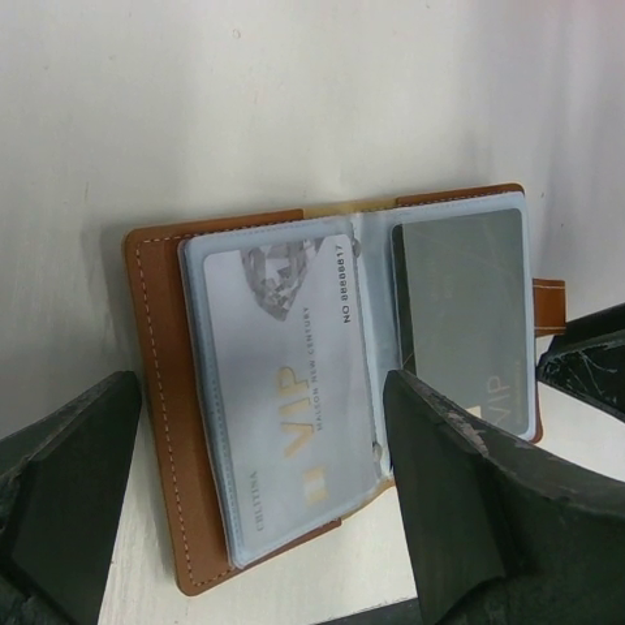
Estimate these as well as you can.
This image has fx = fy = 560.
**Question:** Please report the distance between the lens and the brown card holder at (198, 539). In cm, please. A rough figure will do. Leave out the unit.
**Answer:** 15

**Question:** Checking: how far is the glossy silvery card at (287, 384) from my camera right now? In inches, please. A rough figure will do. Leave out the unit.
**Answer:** 6

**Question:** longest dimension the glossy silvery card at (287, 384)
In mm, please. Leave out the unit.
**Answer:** 89

